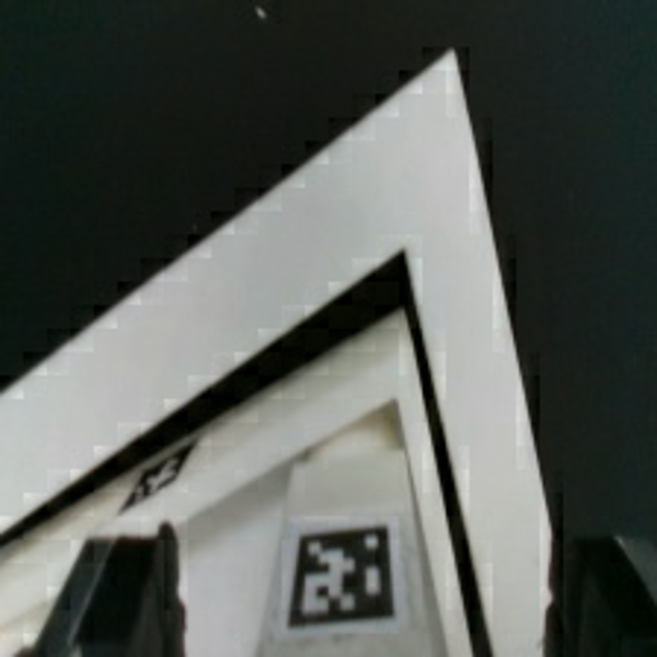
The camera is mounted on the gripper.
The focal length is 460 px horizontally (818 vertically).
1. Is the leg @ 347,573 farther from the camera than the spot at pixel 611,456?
Nope.
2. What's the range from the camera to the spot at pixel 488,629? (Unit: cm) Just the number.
13.1
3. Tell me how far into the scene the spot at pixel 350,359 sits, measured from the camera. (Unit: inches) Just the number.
5.0
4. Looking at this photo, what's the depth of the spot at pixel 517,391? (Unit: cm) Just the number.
12.0
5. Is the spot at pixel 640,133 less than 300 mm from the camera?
Yep.
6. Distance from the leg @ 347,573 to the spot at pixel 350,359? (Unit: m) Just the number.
0.042
